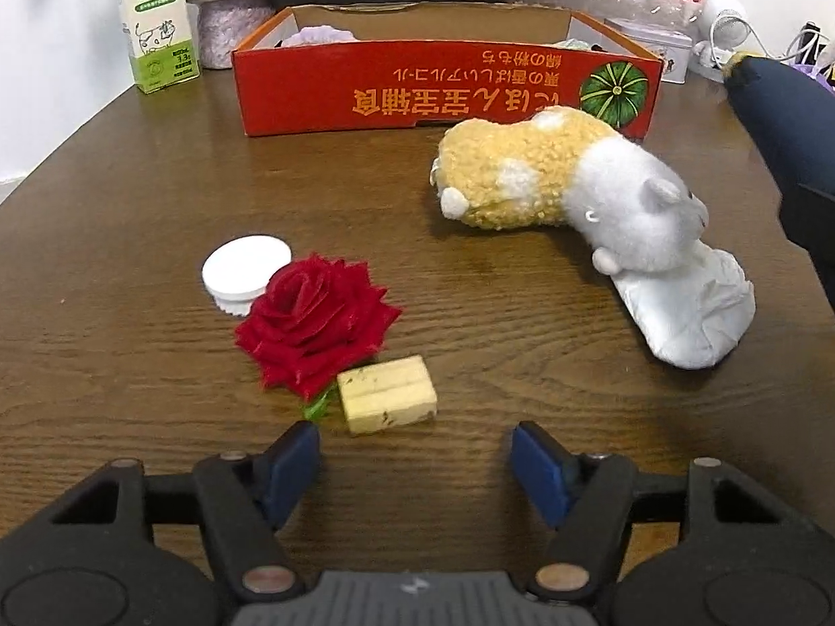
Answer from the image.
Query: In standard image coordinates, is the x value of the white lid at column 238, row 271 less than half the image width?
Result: yes
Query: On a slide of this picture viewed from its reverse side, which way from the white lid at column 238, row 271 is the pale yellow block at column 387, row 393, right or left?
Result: left
